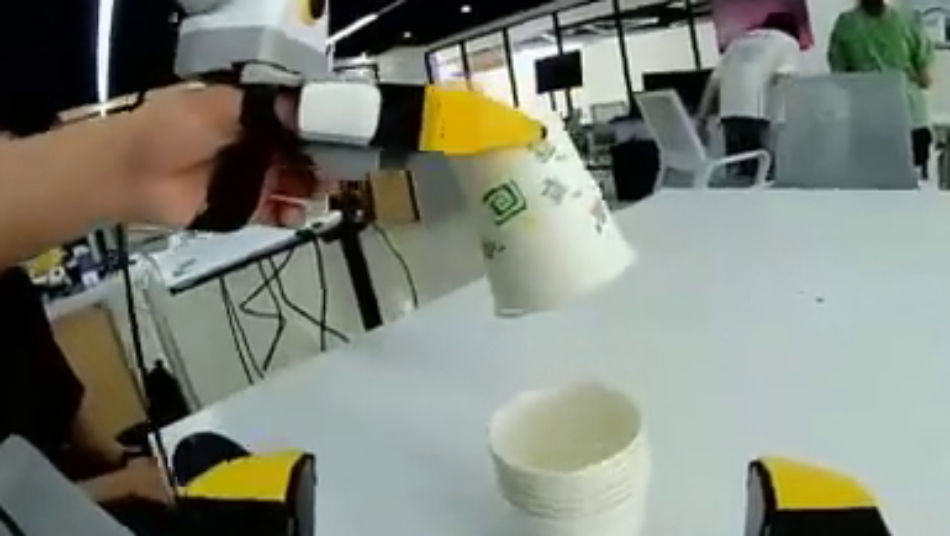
Question: From this vantage point, how far off is the paper cup located at x=553, y=245?
A. 8 inches
B. 6 inches
C. 2 inches
D. 4 inches
Answer: A. 8 inches

Question: I'm about to grab the paper cup located at x=553, y=245. How wide is it? Round it.
Answer: 2 inches

